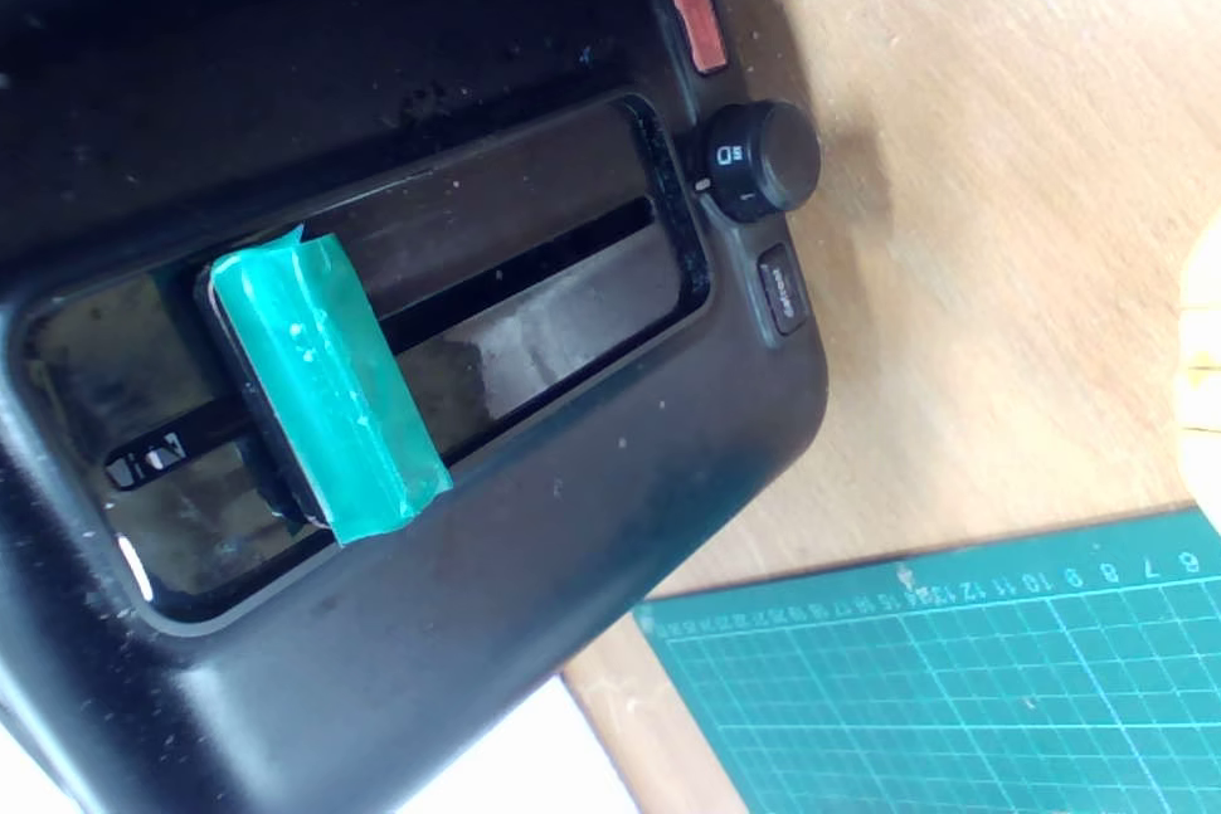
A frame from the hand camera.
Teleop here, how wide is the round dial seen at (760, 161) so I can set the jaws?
3.7 cm

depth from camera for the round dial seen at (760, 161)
26.3 cm

